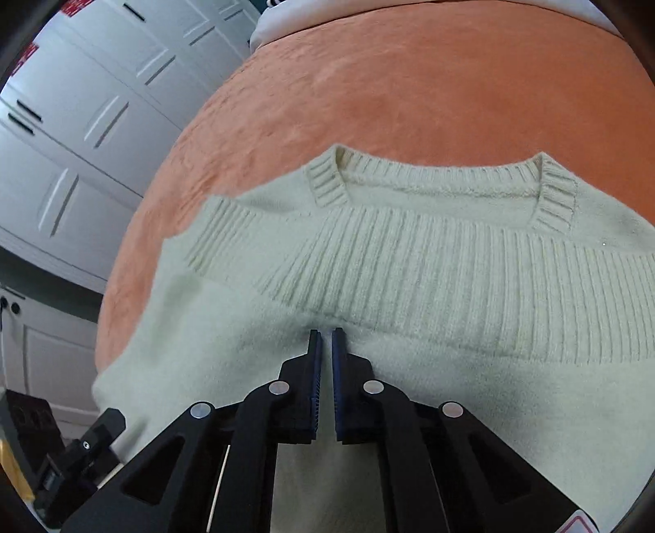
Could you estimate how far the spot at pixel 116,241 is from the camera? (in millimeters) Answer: 759 millimeters
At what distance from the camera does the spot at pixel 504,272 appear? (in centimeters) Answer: 9.2 centimeters
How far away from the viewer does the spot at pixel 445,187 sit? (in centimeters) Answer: 12.1 centimeters
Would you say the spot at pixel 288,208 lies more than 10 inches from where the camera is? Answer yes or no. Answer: No
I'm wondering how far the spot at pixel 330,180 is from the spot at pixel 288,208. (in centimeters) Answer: 3.3 centimeters
